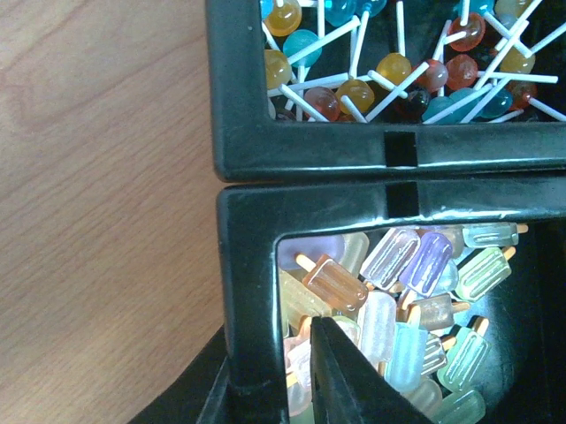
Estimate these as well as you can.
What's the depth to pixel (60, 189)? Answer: 4.9 inches
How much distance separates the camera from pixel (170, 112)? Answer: 5.3 inches
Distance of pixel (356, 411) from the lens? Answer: 2.1 inches
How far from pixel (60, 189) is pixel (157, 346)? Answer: 2.7 inches
